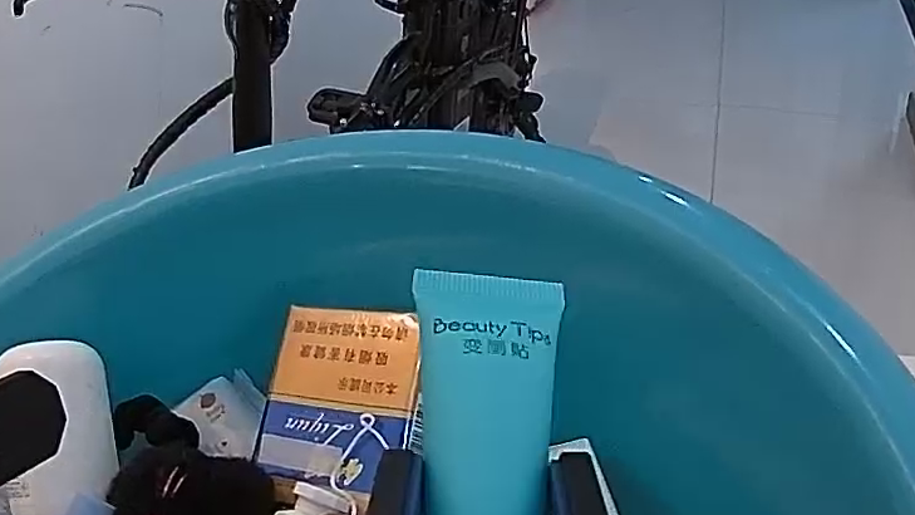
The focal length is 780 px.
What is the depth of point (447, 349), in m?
0.13
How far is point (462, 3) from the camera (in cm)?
108.2
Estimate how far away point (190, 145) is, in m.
1.18
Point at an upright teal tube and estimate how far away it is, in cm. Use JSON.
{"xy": [486, 442], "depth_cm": 11.8}
